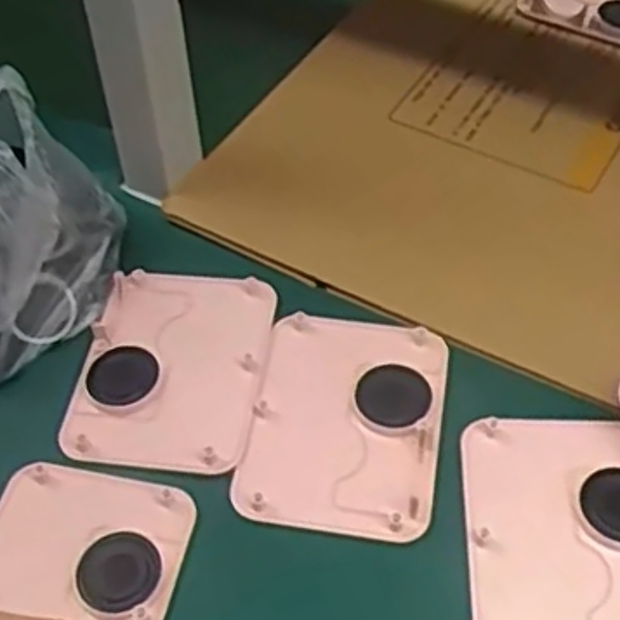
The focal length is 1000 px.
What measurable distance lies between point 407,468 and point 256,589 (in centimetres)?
9.3

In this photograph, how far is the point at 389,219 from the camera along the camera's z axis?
655 mm

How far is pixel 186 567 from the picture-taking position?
47.4cm

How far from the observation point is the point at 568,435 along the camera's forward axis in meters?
0.503

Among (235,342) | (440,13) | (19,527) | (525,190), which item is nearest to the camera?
(19,527)

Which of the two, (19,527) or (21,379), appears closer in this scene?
(19,527)

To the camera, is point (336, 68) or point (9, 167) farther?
point (336, 68)

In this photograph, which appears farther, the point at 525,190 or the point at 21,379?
the point at 525,190

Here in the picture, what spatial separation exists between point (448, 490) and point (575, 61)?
35.7 centimetres

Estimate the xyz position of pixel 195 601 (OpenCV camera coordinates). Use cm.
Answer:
(-5.3, 13.4, 46.4)

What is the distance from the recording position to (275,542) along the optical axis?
0.482 metres

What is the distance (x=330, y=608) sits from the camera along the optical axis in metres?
0.461

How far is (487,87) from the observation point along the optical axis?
680mm

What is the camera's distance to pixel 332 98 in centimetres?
65.2

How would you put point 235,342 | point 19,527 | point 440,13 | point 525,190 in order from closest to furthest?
point 19,527, point 235,342, point 525,190, point 440,13

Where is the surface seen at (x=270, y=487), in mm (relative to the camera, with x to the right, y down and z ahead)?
(-20, 87, 497)

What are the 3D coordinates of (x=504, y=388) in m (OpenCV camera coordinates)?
(0.101, 0.040, 0.524)

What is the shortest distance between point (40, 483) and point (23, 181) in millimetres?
155

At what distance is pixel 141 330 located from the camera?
55.3 centimetres

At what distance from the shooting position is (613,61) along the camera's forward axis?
0.701 m

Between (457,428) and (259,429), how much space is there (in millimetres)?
101

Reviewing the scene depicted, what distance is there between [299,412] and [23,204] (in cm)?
18.3

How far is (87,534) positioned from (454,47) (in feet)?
1.389
